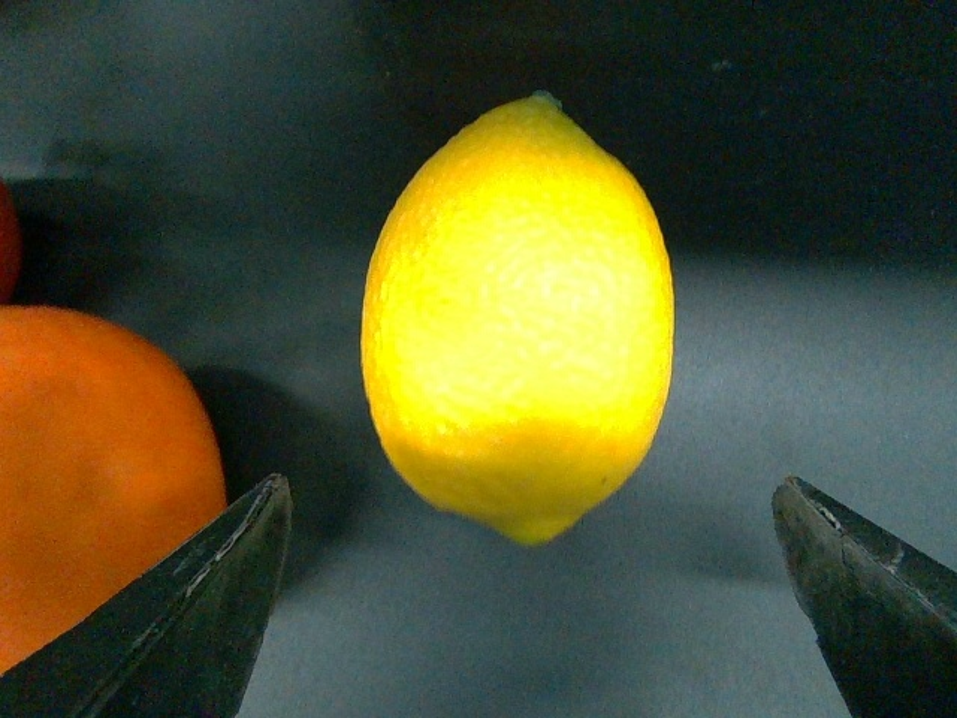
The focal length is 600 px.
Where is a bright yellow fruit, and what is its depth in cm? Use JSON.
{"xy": [519, 305], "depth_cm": 9.5}
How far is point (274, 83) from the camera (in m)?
0.177
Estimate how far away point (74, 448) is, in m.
0.102
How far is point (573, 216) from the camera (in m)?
0.097
